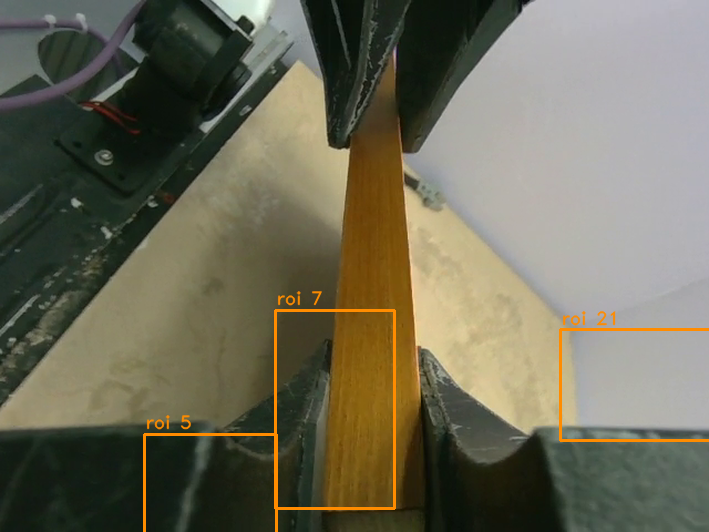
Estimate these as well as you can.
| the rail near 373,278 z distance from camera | 136 millimetres |
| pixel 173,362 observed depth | 389 millimetres |
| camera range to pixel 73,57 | 451 millimetres |
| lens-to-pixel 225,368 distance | 416 millimetres |
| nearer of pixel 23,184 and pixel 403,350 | pixel 403,350 |
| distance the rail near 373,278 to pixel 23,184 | 354 millimetres |
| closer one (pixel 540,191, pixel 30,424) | pixel 30,424 |
